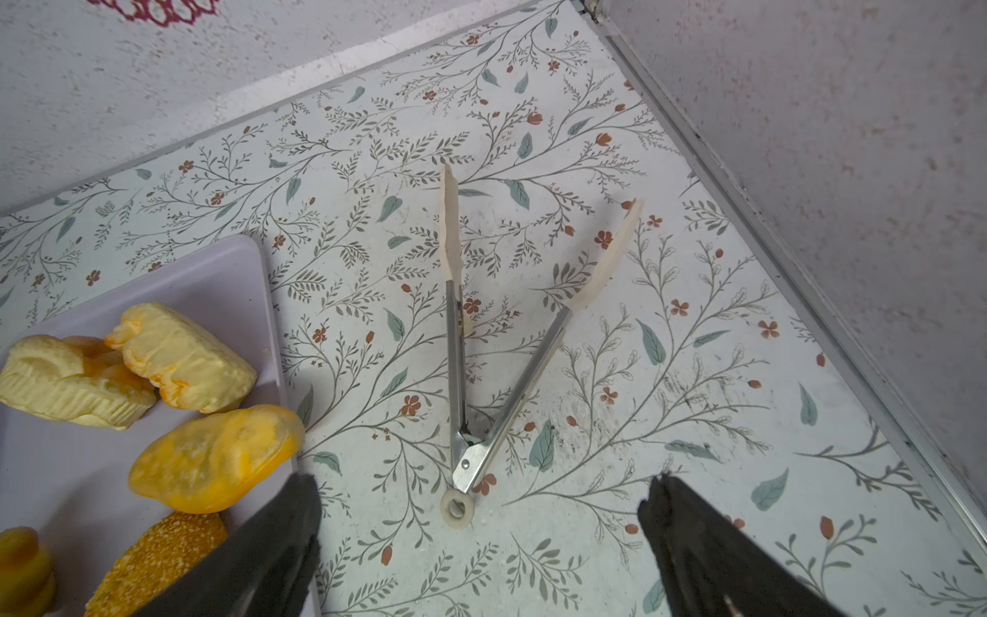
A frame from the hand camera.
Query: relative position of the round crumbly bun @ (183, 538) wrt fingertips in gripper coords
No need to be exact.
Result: Move 20 cm left, 15 cm down and 8 cm forward.
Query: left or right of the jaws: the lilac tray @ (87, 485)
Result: Hmm, left.
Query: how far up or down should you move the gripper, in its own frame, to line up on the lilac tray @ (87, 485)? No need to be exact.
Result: The up/down offset of the lilac tray @ (87, 485) from the tool axis, in the gripper's frame, is 17 cm down.
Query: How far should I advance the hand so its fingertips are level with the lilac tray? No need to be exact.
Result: Still 13 cm.
